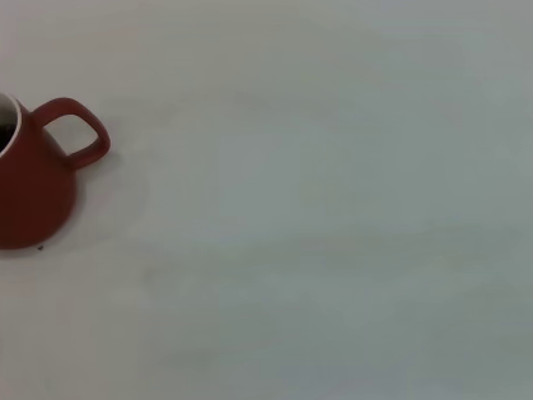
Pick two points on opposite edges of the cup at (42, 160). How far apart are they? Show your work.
Physical span ~ 9.8 cm
Edge pixels: (42, 105), (42, 241)
Span in the image = 241 - 105 = 136 px
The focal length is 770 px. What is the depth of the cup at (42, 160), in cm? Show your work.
Distance = focal length * physical span / span in the image = 770 * 9.8 / 136 = 55.5 cm
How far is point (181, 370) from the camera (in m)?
0.522
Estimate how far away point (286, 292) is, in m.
0.549
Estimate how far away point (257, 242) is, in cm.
57.0
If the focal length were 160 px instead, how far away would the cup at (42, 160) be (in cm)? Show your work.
Distance = focal length * physical span / span in the image = 160 * 9.8 / 136 = 11.5 cm
